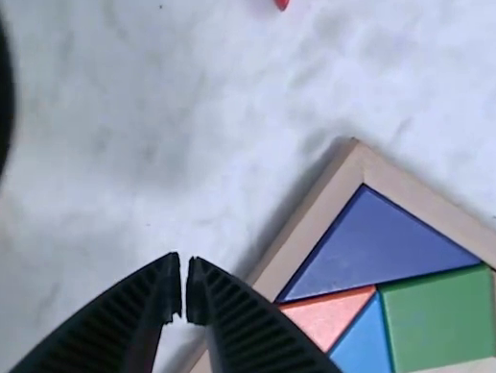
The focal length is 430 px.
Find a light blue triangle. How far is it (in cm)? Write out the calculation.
Position in the image: (362, 349)
Edge pixels: (339, 340), (385, 333)
Span in the image = √((385 − 339)² + (340 − 333)²) = 47 px
Real span ≈ 1.5 cm
Depth = focal length × real span ÷ span in the image = 430 × 1.5 ÷ 47 = 13.7 cm
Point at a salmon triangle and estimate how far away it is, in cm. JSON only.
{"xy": [330, 317], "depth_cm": 14.7}
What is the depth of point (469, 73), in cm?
13.4
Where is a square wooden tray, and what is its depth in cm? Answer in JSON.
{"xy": [304, 215], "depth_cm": 14.0}
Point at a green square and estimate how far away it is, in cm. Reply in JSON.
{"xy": [439, 317], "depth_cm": 14.4}
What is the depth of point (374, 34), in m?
0.132
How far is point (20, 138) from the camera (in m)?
0.146
